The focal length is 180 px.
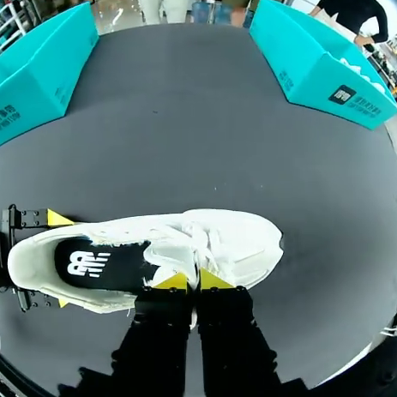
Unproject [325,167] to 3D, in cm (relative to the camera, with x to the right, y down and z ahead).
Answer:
(22.9, -5.7, 26.4)

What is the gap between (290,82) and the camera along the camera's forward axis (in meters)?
0.255

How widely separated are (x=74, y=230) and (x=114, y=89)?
255mm

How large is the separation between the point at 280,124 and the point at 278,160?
72mm

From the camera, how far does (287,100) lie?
28.0cm

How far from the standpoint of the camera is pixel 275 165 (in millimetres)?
250

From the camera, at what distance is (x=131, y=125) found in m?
0.239

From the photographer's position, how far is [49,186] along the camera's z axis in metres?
0.210

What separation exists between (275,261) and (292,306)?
0.449 feet

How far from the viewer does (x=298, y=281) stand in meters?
0.221

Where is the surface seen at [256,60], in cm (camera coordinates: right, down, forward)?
(13.2, -31.1, 30.2)

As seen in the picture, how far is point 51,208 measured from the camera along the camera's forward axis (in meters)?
0.204

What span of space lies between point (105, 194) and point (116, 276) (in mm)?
108

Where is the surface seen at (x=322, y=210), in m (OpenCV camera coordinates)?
(0.206, 0.018, 0.247)

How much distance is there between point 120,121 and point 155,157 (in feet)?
0.281

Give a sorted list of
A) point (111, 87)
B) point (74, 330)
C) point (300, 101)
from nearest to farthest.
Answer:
1. point (74, 330)
2. point (111, 87)
3. point (300, 101)

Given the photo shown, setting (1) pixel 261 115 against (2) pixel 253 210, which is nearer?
(2) pixel 253 210

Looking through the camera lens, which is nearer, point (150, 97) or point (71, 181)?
point (71, 181)

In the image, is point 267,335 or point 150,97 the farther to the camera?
point 150,97

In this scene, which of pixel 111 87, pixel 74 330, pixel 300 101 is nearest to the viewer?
pixel 74 330

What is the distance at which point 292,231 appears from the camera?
23.4 cm

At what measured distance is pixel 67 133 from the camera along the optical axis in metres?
0.228

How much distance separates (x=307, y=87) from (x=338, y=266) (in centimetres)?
32.4
